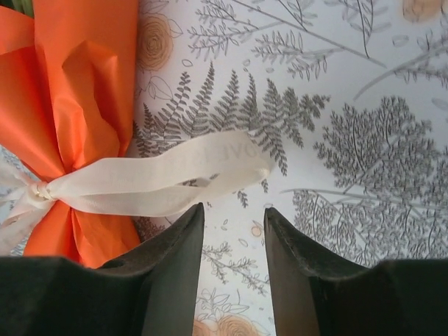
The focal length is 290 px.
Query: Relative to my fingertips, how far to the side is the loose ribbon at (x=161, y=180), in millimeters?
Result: 44 millimeters left
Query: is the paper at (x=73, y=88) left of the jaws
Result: yes
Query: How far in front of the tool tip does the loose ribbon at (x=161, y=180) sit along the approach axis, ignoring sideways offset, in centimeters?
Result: 3.1 centimeters
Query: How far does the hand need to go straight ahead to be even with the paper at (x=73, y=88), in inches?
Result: 2.7 inches
